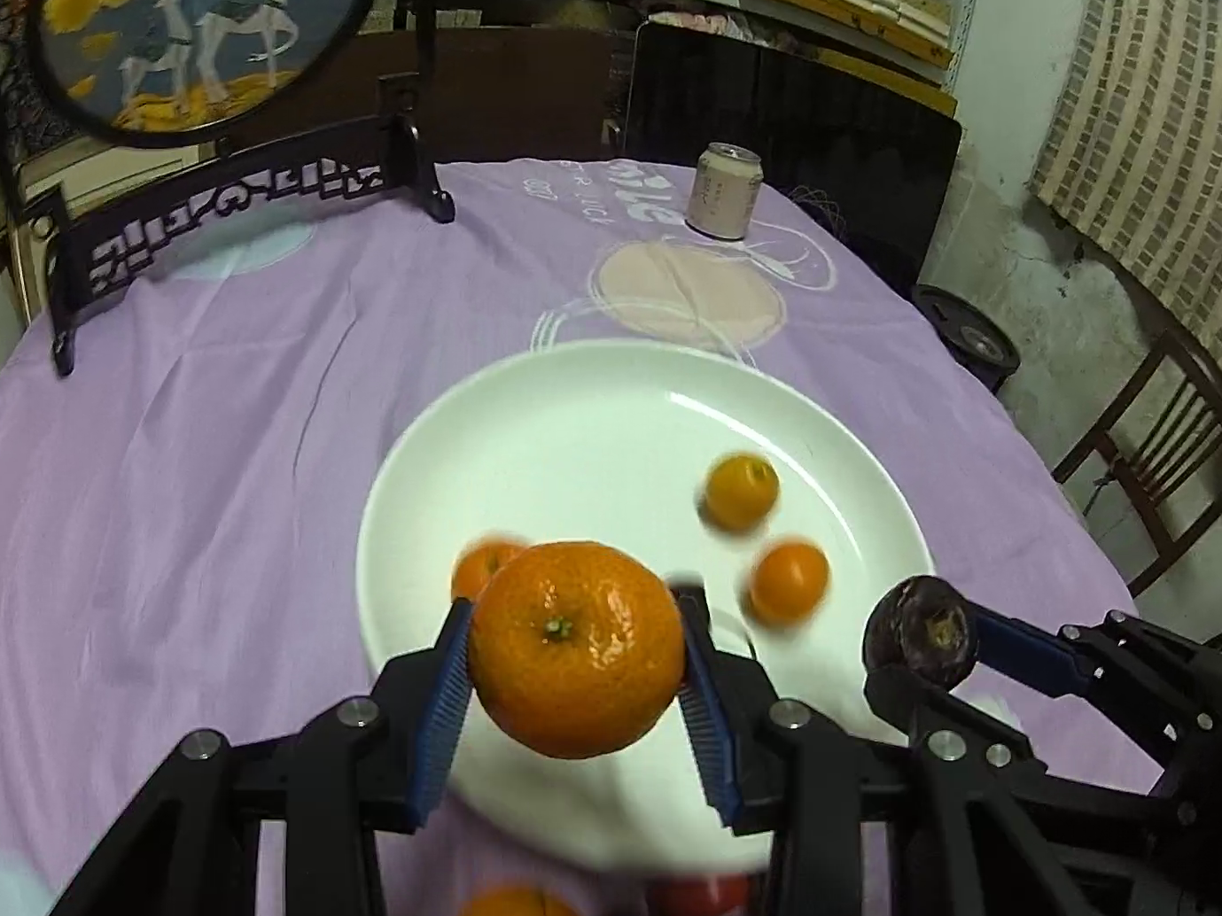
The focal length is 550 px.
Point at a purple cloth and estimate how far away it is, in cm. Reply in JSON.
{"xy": [136, 566], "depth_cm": 19.9}
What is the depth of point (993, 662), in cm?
12.8
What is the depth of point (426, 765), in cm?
7.0
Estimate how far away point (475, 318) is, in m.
0.354
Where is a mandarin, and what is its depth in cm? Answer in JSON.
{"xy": [573, 634], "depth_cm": 9.4}
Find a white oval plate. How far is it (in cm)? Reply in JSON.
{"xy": [594, 438], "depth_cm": 28.1}
